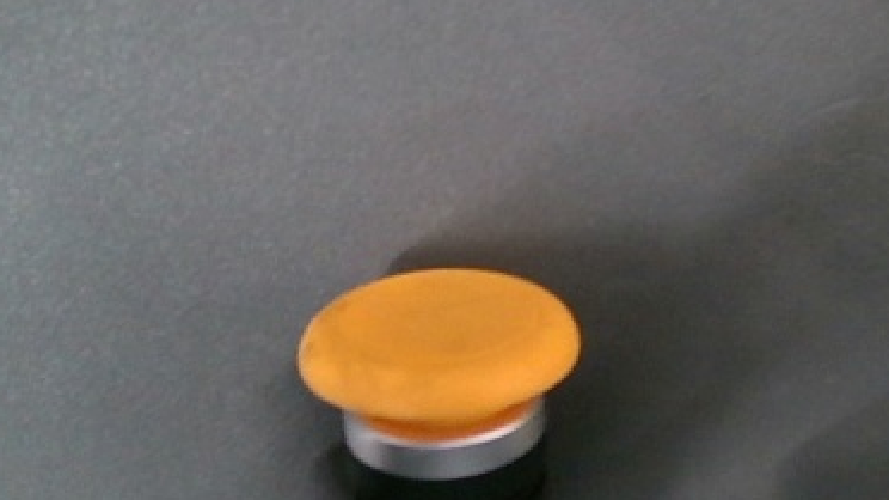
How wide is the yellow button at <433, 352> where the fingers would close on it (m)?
Around 0.036 m, I'd say.
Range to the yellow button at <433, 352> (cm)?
It's 12.0 cm away.
